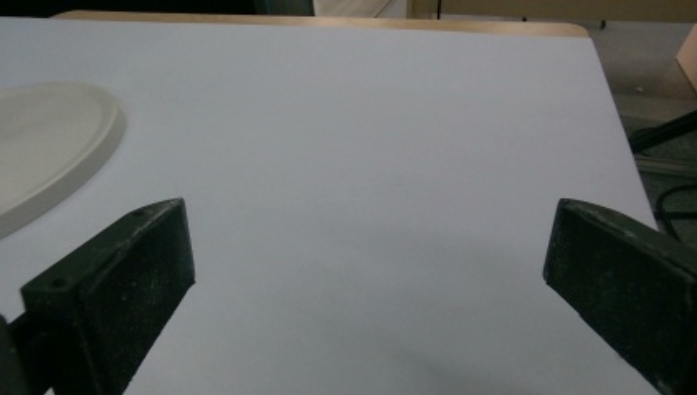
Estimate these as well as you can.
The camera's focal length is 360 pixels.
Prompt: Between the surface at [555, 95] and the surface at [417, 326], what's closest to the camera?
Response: The surface at [417, 326].

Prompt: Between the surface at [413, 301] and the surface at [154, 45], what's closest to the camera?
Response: The surface at [413, 301].

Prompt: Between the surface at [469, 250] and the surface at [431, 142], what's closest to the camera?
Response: The surface at [469, 250].

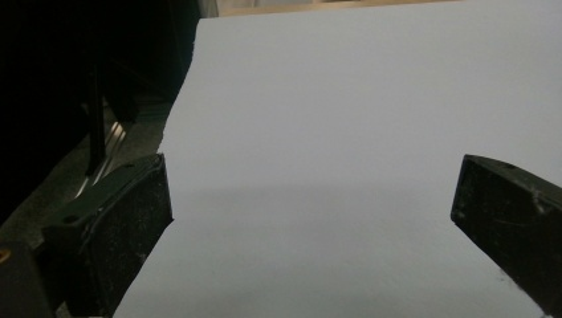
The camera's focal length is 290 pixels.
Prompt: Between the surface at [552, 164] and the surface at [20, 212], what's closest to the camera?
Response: The surface at [552, 164].

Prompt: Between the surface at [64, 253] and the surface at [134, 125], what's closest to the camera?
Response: The surface at [64, 253].

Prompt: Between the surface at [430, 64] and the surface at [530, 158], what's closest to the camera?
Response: The surface at [530, 158].

